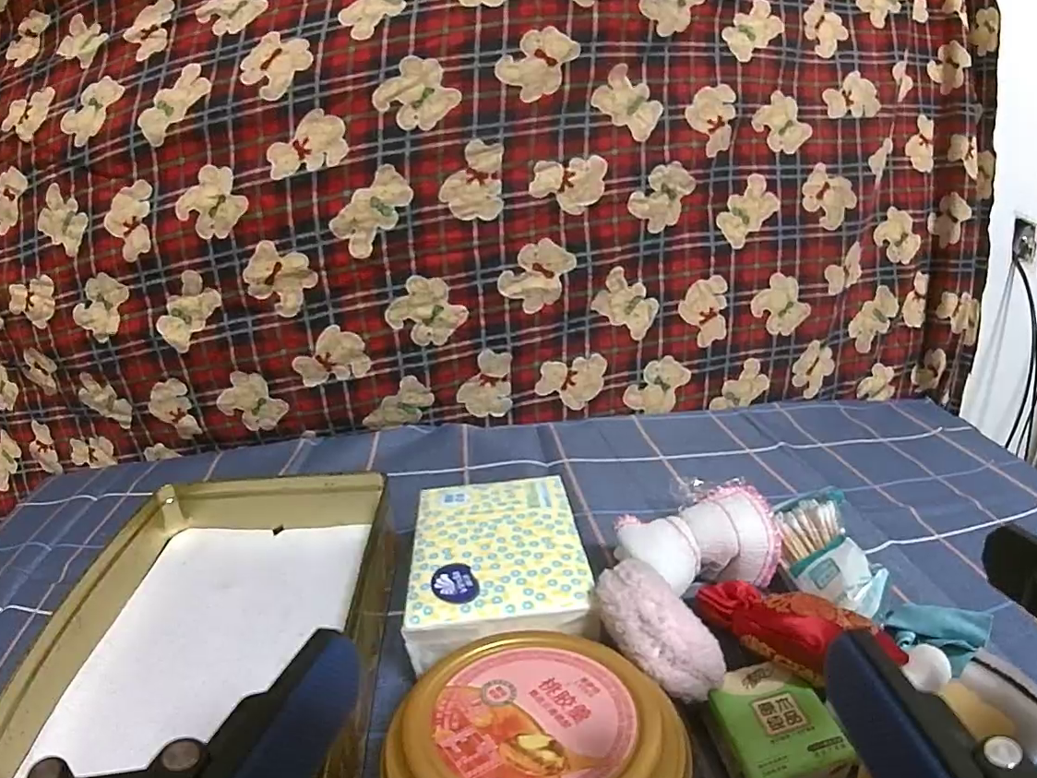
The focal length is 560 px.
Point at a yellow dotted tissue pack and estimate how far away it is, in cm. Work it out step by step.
Position in the image: (497, 562)
Edges: (408, 585), (582, 543)
Apparent size = sqrt((582 - 408)**2 + (585 - 543)**2) = 179 px
Real size ~ 9.2 cm
Depth = focal length * real size / apparent size = 560 * 9.2 / 179 = 28.8 cm
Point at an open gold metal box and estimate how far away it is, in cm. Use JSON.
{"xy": [182, 627], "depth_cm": 27.2}
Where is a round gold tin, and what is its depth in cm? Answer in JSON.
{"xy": [534, 756], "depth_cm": 17.6}
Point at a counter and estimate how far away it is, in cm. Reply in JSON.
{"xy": [790, 442], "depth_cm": 55.6}
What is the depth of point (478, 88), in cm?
40.5
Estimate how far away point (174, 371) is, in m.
0.444
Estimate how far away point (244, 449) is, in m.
0.504
